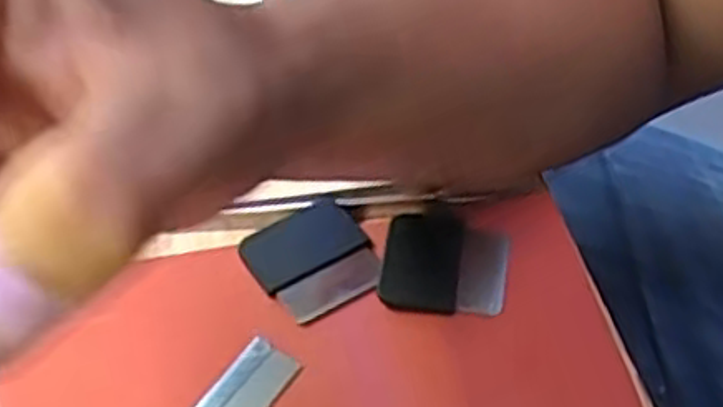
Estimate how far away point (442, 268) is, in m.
0.328
